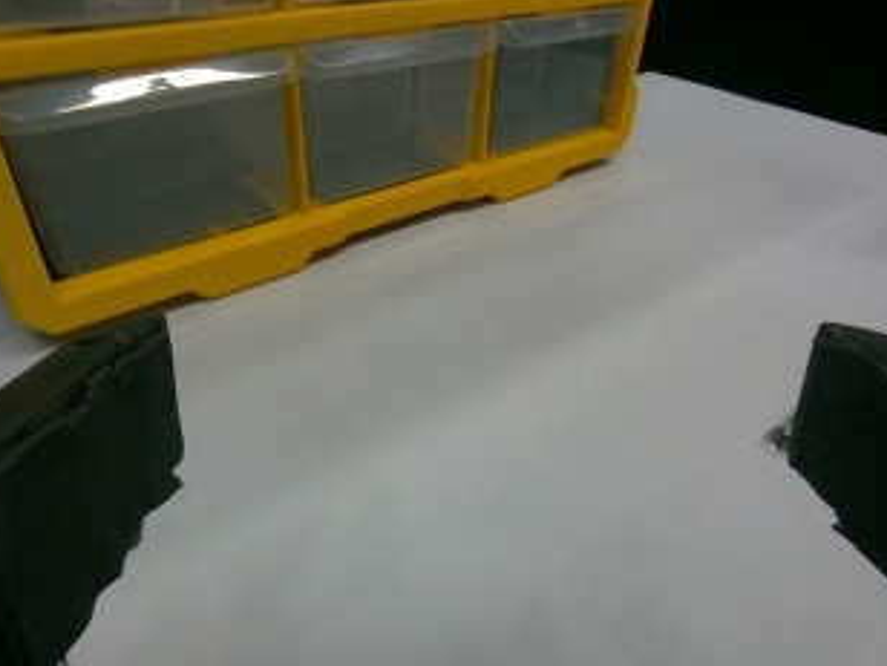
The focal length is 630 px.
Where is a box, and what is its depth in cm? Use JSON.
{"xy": [148, 148], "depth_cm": 26.3}
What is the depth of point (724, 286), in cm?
32.9
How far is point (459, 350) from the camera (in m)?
0.278
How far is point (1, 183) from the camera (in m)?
0.226
